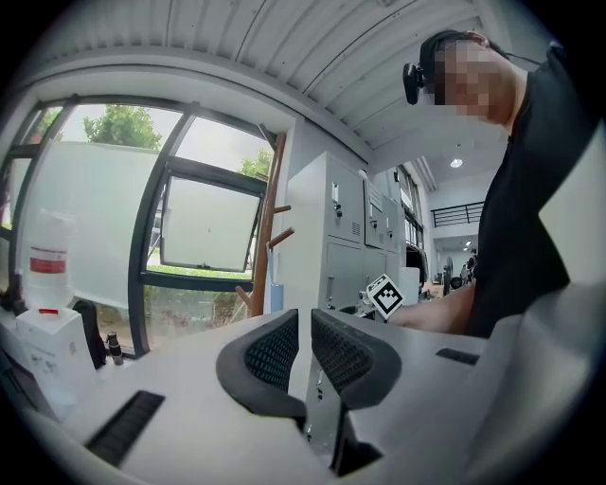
Question: Is it the spot at pixel (207, 138) or the spot at pixel (292, 211) that's farther from the camera?
Answer: spot at pixel (207, 138)

Question: If I'm looking through this camera, how far away is the spot at pixel (207, 162)? Measure in cm. Just the number.
Answer: 108.1

Question: Is the spot at pixel (222, 164) more in the foreground than the spot at pixel (434, 237)? Write 1 for yes and 0 for no.
Answer: 1

Question: What's the distance between the spot at pixel (204, 255) and the spot at pixel (434, 237)? Measure in cm. Just the number.
Answer: 839.0

Question: Camera-wise, the spot at pixel (362, 157) or the spot at pixel (204, 255), which is closer?
Answer: spot at pixel (204, 255)

Question: Now find how far the spot at pixel (207, 162) is from the spot at pixel (222, 164). Measure in cm. Just the number.
Answer: 13.5

Question: what is distance between the spot at pixel (362, 157) and the spot at pixel (207, 138)
Measure in cm. Just the number.
Answer: 197.6

